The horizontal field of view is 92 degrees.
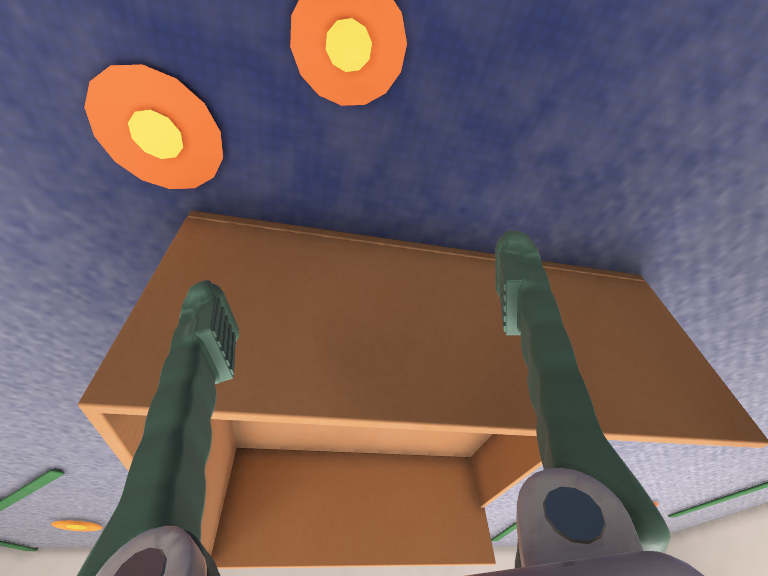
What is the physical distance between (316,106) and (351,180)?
75mm

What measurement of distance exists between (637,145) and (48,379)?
873mm

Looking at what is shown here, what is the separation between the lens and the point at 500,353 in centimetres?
33.6

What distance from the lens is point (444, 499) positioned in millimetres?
798

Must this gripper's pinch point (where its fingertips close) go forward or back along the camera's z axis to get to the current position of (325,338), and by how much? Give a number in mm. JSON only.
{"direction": "forward", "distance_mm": 131}

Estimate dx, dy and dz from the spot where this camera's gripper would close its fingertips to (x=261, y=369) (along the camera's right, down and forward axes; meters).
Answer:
(-0.081, 0.062, 0.099)

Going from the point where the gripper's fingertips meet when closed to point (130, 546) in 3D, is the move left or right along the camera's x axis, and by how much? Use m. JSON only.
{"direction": "left", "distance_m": 0.037}

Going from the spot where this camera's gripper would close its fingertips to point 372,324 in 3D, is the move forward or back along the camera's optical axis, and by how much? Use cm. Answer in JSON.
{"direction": "forward", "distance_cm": 15.2}

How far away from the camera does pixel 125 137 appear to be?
32.7 centimetres

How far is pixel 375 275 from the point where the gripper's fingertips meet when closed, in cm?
19.8

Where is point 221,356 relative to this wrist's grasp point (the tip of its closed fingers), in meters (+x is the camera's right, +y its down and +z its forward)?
(-0.053, 0.028, -0.033)

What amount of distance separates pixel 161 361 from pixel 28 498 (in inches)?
47.47

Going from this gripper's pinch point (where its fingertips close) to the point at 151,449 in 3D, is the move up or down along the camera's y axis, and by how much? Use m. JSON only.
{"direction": "down", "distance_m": 0.042}

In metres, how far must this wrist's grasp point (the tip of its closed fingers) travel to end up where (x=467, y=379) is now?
0.17

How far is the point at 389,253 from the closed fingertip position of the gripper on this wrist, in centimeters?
23.1

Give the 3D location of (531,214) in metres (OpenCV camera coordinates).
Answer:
(0.163, -0.081, 0.409)

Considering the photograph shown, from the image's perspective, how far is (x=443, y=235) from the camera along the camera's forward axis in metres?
0.42

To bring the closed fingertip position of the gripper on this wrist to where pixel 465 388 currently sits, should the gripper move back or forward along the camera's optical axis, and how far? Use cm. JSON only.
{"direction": "forward", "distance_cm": 12.5}

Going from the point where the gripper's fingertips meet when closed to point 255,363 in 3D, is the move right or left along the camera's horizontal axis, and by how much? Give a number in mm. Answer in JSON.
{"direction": "left", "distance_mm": 86}

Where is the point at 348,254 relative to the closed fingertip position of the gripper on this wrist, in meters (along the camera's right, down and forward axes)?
(-0.027, -0.034, 0.212)
